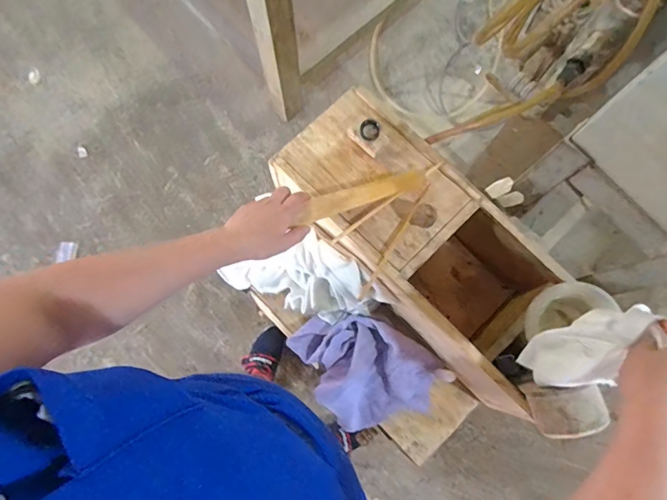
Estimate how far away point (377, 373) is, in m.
0.715
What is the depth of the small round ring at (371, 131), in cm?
63.8
